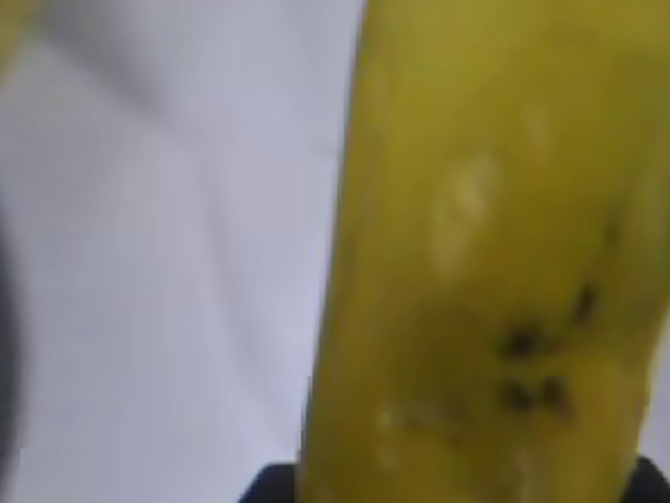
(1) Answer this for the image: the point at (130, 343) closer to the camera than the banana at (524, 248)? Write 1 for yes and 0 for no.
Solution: 0
